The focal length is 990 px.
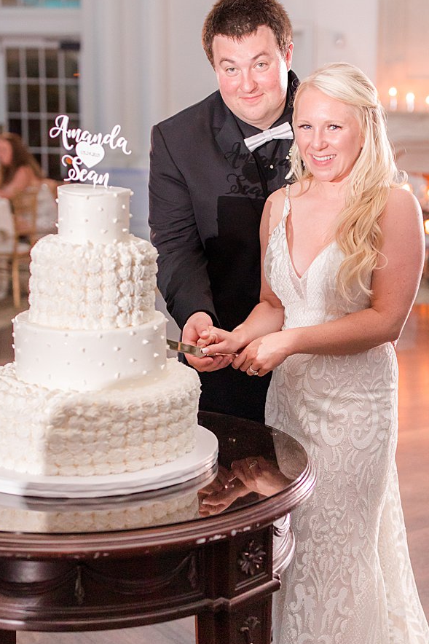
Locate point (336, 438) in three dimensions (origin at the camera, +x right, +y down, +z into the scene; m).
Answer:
(0.31, 0.29, 2.49)

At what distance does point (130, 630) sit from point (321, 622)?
101cm

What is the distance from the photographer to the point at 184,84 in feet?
41.6

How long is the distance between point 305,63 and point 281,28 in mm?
10098

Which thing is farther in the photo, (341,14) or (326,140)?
(341,14)

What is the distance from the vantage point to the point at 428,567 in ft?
12.2

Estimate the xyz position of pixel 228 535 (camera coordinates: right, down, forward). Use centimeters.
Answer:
(2, 38, 176)

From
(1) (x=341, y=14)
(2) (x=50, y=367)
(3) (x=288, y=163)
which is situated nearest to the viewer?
(2) (x=50, y=367)

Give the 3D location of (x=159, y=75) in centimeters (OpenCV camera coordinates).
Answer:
(-68, -309, 1243)

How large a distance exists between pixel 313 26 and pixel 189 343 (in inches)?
416

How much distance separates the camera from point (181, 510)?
181 cm

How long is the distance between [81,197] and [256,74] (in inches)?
35.6

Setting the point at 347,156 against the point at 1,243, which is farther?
the point at 1,243

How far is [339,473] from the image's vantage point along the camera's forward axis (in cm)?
250

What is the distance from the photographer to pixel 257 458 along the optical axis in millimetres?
2122

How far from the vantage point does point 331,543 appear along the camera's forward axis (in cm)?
250

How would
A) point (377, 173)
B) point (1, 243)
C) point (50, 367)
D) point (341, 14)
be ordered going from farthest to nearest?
point (341, 14) → point (1, 243) → point (377, 173) → point (50, 367)

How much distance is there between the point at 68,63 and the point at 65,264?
11.8 m

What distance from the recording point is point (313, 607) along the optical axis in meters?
2.52

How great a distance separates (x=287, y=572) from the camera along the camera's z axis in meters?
2.57

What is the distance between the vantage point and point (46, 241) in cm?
195

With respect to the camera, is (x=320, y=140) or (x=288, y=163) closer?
(x=320, y=140)

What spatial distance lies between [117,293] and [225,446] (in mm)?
484
